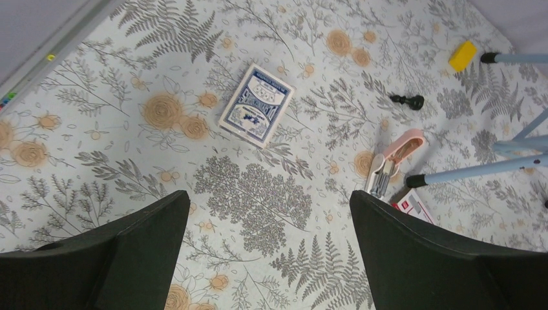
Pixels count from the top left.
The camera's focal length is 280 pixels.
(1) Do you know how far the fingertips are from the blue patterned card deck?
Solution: 0.213 metres
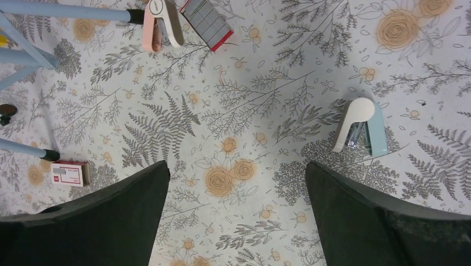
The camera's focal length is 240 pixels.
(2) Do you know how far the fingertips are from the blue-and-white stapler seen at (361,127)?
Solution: 0.183 metres
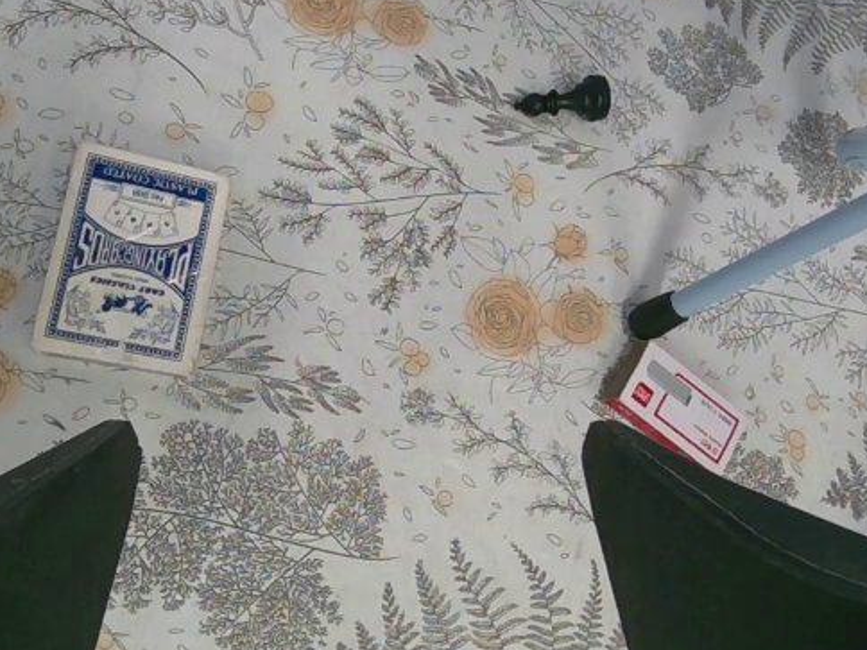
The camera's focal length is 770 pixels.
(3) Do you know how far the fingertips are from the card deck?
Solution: 0.205 metres
